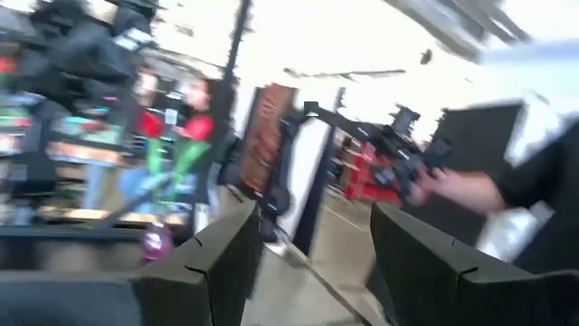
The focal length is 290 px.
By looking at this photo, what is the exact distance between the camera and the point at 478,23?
2.813 meters

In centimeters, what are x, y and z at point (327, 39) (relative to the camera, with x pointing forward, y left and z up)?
(389.9, -48.6, 168.4)

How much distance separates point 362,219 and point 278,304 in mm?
2978

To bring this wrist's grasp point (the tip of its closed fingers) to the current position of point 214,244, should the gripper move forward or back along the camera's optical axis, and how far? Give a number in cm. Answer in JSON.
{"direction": "back", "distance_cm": 3.9}

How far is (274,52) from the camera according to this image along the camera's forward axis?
172.38 inches

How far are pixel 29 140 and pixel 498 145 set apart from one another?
2.062 metres

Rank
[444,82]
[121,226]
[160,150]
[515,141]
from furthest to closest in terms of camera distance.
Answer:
[444,82] > [515,141] > [121,226] > [160,150]

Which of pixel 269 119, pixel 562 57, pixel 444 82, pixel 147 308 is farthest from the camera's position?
pixel 269 119

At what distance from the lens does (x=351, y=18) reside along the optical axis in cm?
348.0

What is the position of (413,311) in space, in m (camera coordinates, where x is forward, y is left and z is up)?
(0.076, -0.032, -0.038)

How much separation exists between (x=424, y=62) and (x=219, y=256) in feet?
12.887

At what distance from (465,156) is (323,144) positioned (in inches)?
49.41

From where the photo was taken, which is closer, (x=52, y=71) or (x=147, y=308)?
(x=147, y=308)

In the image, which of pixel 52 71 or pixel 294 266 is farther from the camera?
pixel 294 266

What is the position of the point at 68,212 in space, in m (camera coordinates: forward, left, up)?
(0.730, 0.562, -0.117)

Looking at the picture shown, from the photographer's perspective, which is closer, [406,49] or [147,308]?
[147,308]

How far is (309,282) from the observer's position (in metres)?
2.590

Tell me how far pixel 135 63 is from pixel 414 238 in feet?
1.267

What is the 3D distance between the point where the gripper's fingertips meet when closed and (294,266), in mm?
2845

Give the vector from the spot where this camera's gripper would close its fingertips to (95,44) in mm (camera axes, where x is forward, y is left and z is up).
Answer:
(217, 231, 155)

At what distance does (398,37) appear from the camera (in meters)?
3.485

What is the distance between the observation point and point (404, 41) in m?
3.458

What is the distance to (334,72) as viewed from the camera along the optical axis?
4058 mm

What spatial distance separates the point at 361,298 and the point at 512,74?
252.8cm

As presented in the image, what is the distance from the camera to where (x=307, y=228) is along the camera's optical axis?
2910 mm

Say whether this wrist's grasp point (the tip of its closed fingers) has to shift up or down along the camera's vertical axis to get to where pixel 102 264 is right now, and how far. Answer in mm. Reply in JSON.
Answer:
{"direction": "down", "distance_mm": 186}

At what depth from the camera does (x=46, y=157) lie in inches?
24.25
